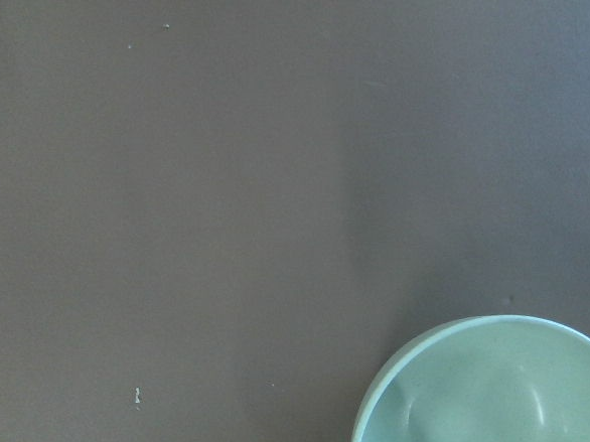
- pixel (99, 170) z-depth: 24.3 cm
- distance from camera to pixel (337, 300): 24.5 cm
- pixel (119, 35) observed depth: 24.4 cm
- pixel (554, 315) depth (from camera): 24.9 cm
